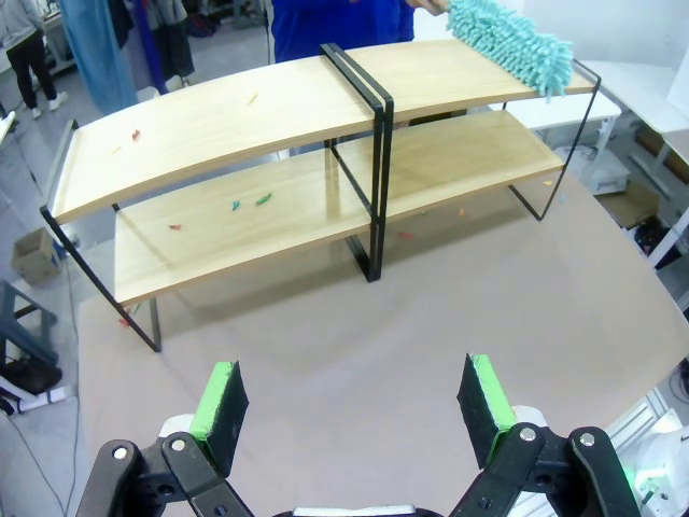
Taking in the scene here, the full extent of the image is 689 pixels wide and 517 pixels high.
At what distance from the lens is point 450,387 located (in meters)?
0.591

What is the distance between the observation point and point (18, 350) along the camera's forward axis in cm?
144.7

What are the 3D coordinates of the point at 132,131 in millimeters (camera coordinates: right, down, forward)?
(-276, -173, 439)

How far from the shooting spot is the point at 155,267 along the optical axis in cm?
53.6

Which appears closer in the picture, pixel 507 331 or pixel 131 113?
pixel 131 113

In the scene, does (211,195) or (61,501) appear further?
(61,501)

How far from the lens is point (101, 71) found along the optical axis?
6.340 ft

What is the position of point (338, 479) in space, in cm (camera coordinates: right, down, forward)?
(-0.9, 31.5, 51.3)

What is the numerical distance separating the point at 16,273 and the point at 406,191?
2395 millimetres

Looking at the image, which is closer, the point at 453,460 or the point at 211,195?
the point at 453,460

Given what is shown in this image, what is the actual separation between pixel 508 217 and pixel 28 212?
2.893 meters

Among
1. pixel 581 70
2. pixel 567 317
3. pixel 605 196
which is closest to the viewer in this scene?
pixel 581 70

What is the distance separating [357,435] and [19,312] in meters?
1.880

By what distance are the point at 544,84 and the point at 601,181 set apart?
2.054 metres

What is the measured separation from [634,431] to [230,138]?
940 mm

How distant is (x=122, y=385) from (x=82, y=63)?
225.1 cm

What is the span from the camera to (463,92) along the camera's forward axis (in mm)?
471

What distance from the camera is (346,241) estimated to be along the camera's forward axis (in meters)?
0.763

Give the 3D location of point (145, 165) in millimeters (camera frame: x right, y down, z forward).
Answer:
(-226, -112, 396)

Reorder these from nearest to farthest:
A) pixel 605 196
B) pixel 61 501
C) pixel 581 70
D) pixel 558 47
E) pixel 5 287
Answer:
pixel 558 47, pixel 581 70, pixel 61 501, pixel 5 287, pixel 605 196

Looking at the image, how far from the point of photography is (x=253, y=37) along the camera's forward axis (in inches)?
124.25

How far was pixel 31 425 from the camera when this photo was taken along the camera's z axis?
130.0cm

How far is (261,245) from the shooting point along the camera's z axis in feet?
1.824
